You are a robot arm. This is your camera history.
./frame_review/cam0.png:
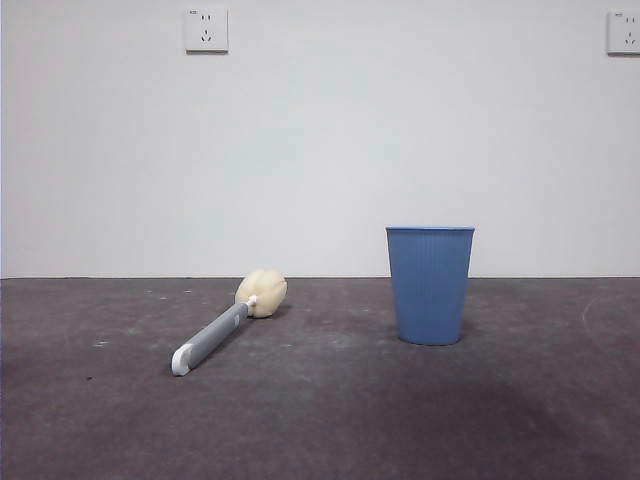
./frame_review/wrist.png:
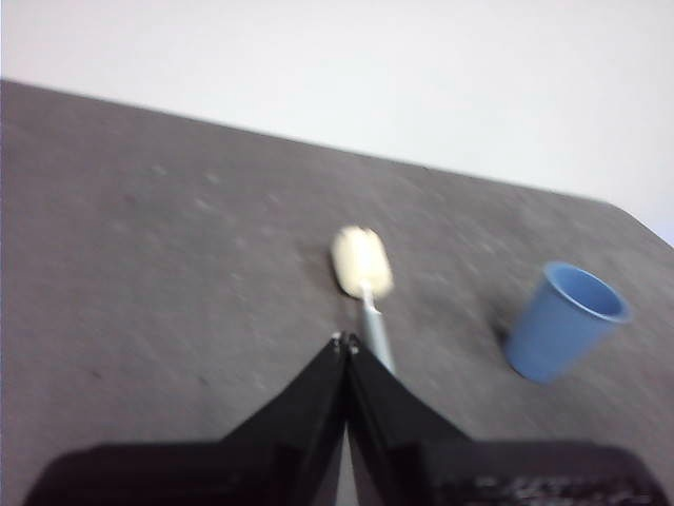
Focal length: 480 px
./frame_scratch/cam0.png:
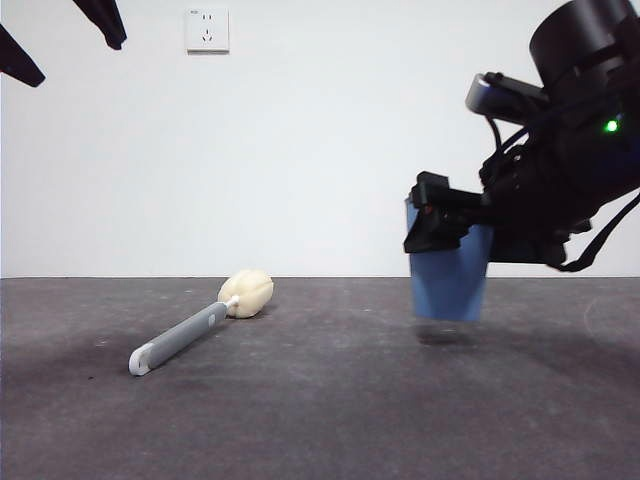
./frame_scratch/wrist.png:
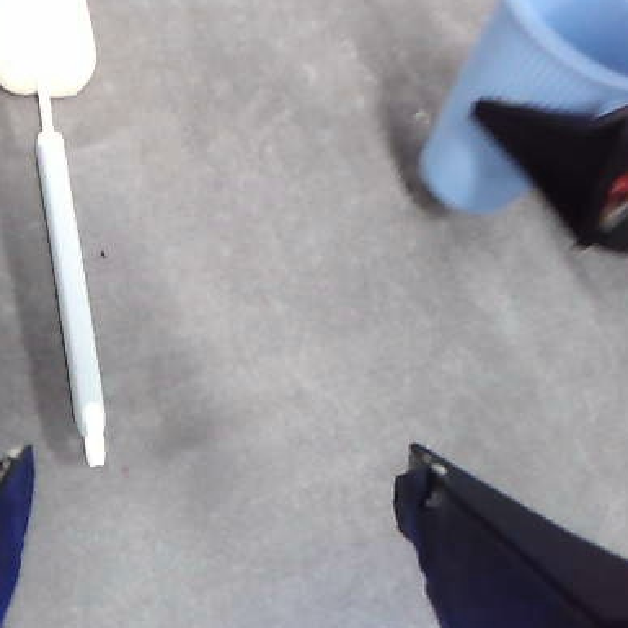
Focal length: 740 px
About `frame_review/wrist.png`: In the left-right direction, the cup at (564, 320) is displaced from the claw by 0.202 meters to the right.
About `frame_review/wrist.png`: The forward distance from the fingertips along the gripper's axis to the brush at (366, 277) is 0.329 meters.
